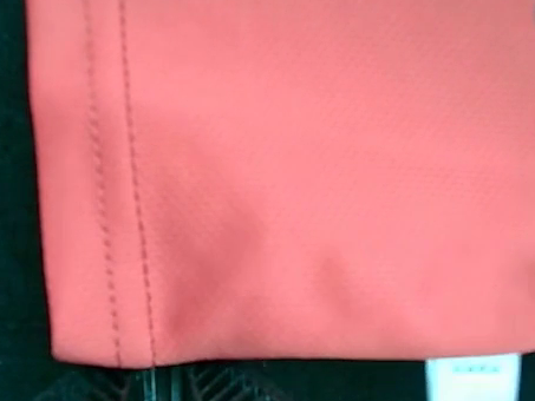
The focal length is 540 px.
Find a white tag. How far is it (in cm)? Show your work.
Position in the image: (474, 388)
Edge pixels: (427, 391), (519, 387)
Apparent size = √((519 − 427)² + (391 − 387)²) = 92 px
Actual size ≈ 2.1 cm
Depth = focal length × actual size / apparent size = 540 × 2.1 / 92 = 12.3 cm
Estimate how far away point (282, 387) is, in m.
0.12
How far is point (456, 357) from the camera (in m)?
0.12
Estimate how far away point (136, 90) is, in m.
0.10
